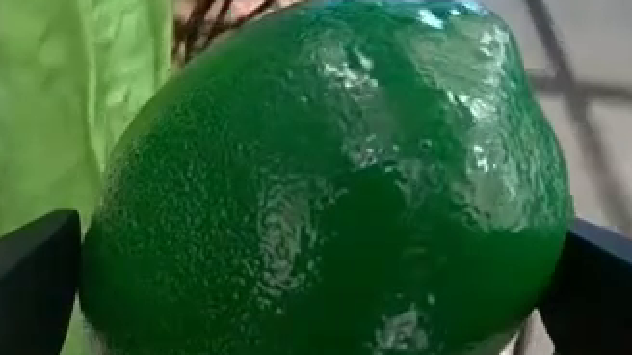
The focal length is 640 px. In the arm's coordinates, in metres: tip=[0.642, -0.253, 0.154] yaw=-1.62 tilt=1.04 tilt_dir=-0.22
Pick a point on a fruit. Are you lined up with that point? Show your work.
Fruit: pixel (328, 230)
Spot straight below the gripper: (324, 253)
Offset right in the image ≈ -0.011 m
Offset up in the image ≈ -0.014 m, after correcting for the viewing angle (in raw pixels, the point is above the landing spot)
Image right, in the arm's axes = (cos(yaw), sin(yaw)) = (cos(-1.62), sin(-1.62)) = (-0.049, -0.999)
Image up, in the arm's axes = (-sin(yaw), cos(yaw)) = (0.999, -0.049)
Move = offset right · image right + offset up · image up = -0.011 · (-0.049, -0.999) + (-0.014) · (0.999, -0.049) = (-0.013, 0.012) m
New position = tip + move = (0.642, -0.253) + (-0.013, 0.012) = (0.629, -0.241) m
Distance to move = √((-0.013)² + 0.012²) = 0.018 m
Lined up (within 0.02 m)? 0.018 < 0.02, so yes
